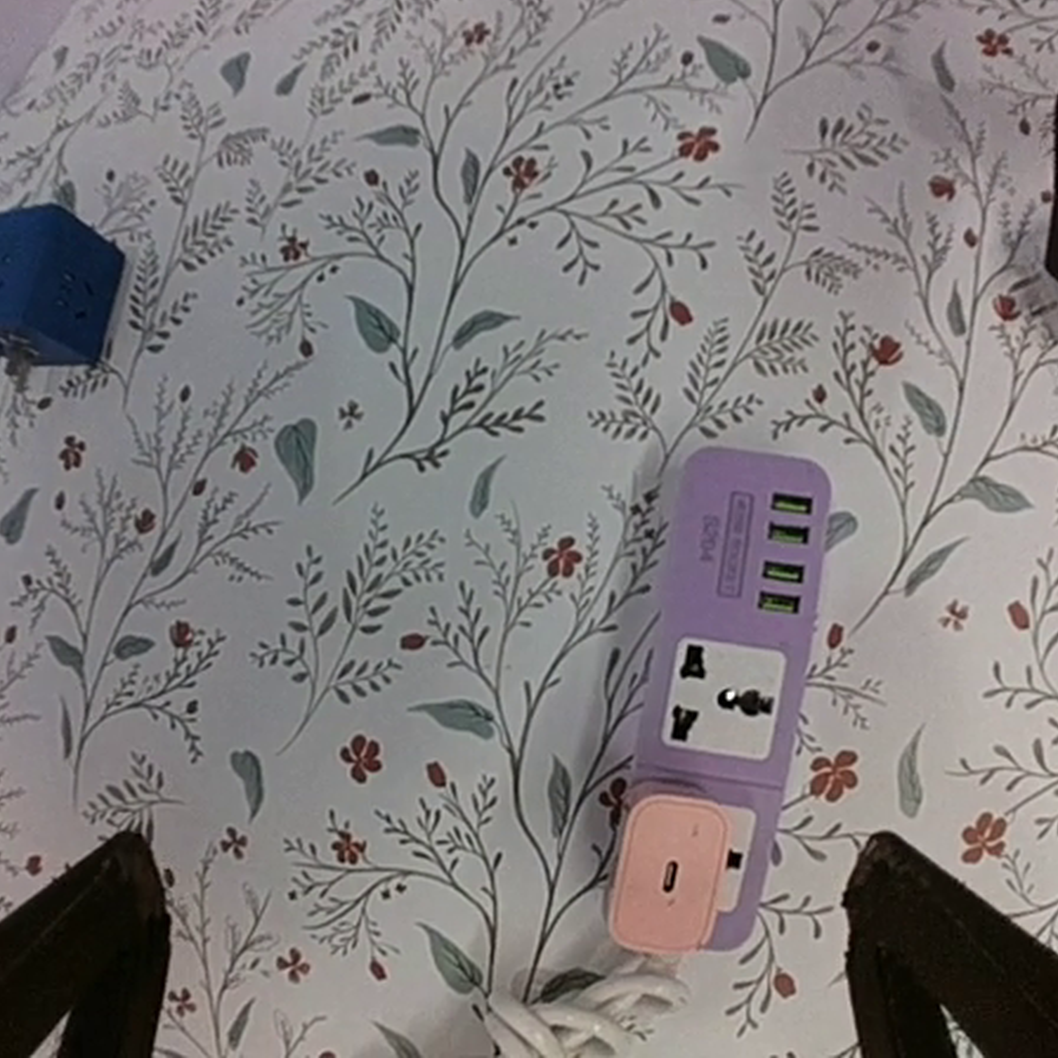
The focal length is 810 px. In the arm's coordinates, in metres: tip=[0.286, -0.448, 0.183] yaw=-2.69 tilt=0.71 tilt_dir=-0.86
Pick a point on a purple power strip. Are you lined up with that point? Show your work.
Purple power strip: at (749, 520)
Spot straight below the gripper: (616, 758)
Gap right in the picture: about 0.046 m
Gap up in the picture: about 0.076 m
Picture right, in the arm's axes = (cos(yaw), sin(yaw)) = (cos(-2.69), sin(-2.69)) = (-0.900, -0.436)
Picture up, in the arm's axes = (-sin(yaw), cos(yaw)) = (0.436, -0.900)
Move = gap right * picture right + gap up * picture up = 0.046 * (-0.900, -0.436) + 0.076 * (0.436, -0.900) = (-0.008, -0.088) m
Goal = tip + move = (0.286, -0.448) + (-0.008, -0.088) = (0.278, -0.536) m
Length of the move = sqrt((-0.008)^2 + (-0.088)^2) = 0.088 m
Lined up (within 0.02 m)? 0.088 >= 0.02, so no
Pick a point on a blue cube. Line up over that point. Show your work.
Blue cube: at (41, 279)
Spot straight below the gripper: (616, 758)
Gap right in the picture: about -0.237 m
Gap up in the picture: about 0.187 m
Picture right, in the arm's axes = (cos(yaw), sin(yaw)) = (cos(-2.69), sin(-2.69)) = (-0.900, -0.436)
Picture up, in the arm's axes = (-sin(yaw), cos(yaw)) = (0.436, -0.900)
Move = gap right * picture right + gap up * picture up = -0.237 * (-0.900, -0.436) + 0.187 * (0.436, -0.900) = (0.295, -0.065) m
Goal = tip + move = (0.286, -0.448) + (0.295, -0.065) = (0.581, -0.513) m
Length of the move = sqrt(0.295^2 + (-0.065)^2) = 0.302 m
Lined up before moving (within 0.02 m)? 0.302 >= 0.02, so no
